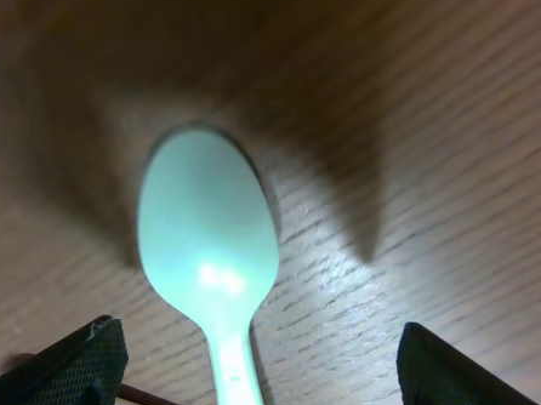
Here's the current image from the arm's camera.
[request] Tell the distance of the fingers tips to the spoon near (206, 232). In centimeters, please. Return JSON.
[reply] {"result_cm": 3.1}
